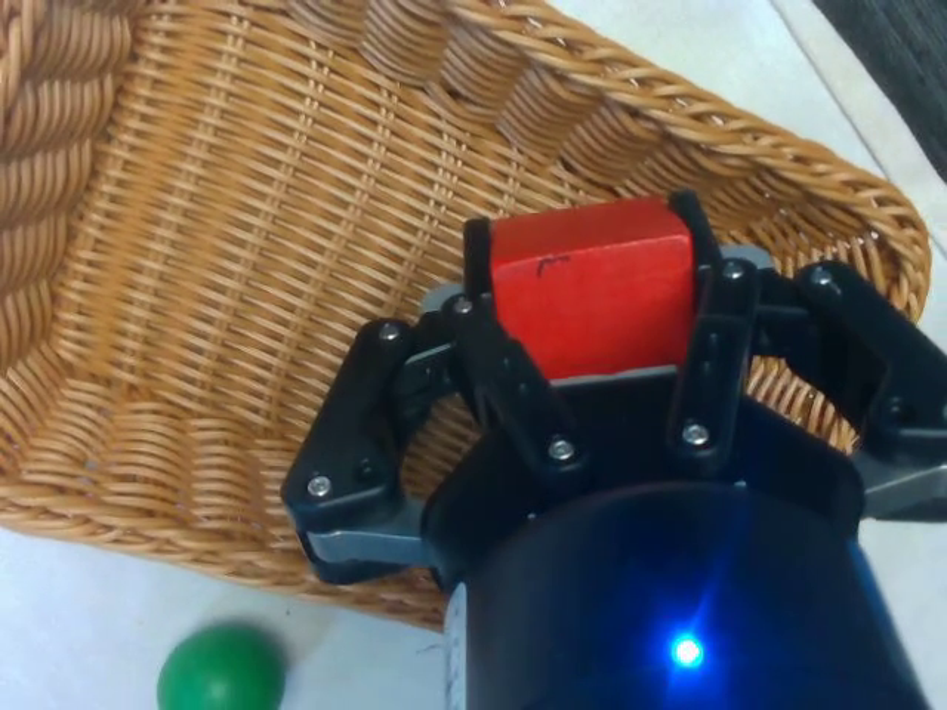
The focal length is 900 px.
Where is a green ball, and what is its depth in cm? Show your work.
Pixel: (228, 666)
Edges: (163, 667), (283, 667)
Size in pixels = 283 − 163 = 120 px
True size ≈ 4.2 cm
Depth = focal length × true size / size in pixels = 900 × 4.2 / 120 = 31.5 cm
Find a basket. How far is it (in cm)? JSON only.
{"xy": [241, 181], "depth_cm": 29.7}
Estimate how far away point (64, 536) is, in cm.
26.0
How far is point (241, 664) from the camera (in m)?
0.327
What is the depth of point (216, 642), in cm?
33.1
